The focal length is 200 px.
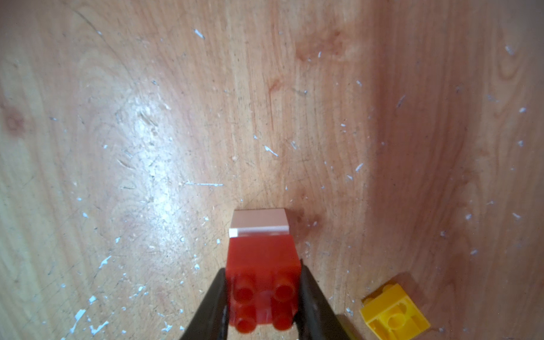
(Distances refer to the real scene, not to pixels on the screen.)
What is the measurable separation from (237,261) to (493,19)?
0.169 meters

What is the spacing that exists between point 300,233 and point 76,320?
17.2 centimetres

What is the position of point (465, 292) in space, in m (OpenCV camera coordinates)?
(0.139, 0.082, 0.152)

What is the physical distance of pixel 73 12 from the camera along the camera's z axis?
0.092 meters

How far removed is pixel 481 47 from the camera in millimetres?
108

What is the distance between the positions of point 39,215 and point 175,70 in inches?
4.78

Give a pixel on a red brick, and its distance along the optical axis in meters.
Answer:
(263,298), 0.085 meters

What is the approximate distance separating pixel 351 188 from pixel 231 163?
0.246 ft

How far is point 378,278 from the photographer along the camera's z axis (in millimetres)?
145

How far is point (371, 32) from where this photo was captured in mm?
103

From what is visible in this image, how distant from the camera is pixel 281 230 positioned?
0.108 metres

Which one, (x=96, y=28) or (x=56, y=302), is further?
(x=56, y=302)

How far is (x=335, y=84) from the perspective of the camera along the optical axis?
0.108 metres

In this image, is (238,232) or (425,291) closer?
(238,232)

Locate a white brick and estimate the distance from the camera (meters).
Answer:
[258,220], 0.113 meters

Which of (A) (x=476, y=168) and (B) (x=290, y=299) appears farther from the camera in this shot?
(A) (x=476, y=168)

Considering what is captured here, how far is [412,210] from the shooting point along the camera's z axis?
132 mm

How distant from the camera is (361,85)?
0.109m

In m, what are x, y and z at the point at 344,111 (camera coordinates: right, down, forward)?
(0.040, -0.031, 0.113)
